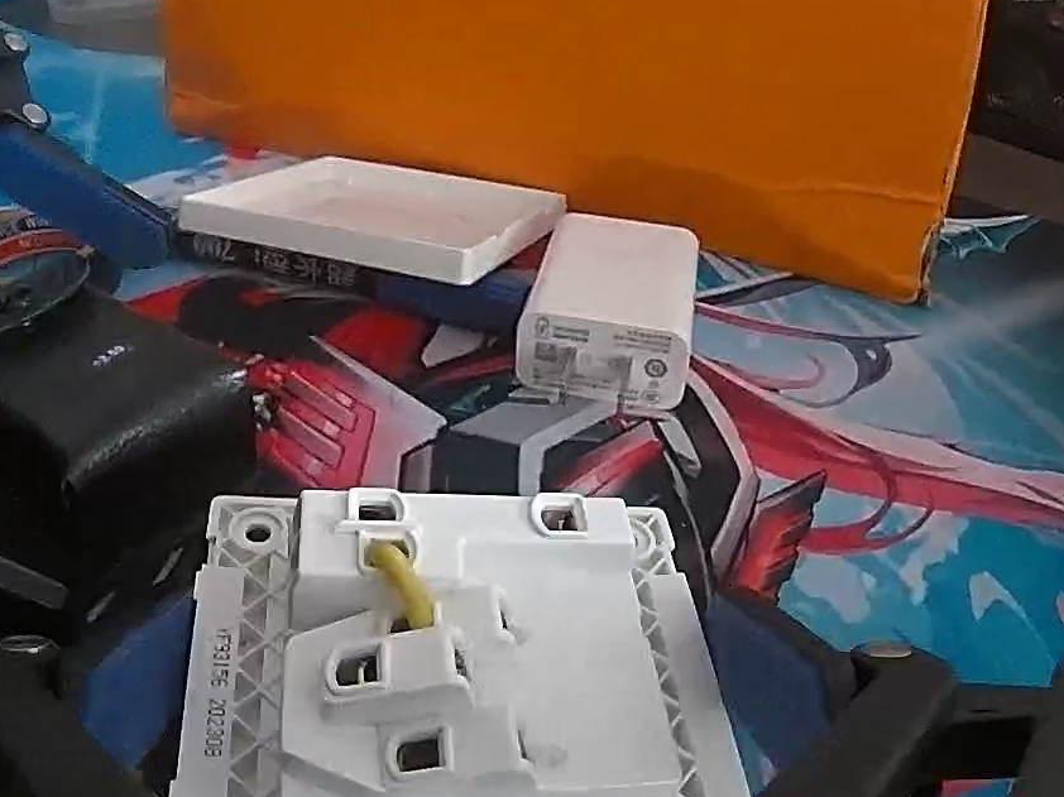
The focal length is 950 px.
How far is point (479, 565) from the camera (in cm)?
12.5
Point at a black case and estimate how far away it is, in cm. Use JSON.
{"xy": [82, 408], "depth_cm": 16.4}
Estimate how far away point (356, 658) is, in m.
0.110
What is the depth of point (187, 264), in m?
0.272
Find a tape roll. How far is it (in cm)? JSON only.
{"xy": [6, 250], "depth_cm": 26.7}
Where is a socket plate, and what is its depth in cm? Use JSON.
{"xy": [449, 675], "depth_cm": 10.4}
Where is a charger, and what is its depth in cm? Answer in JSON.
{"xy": [613, 308], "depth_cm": 20.9}
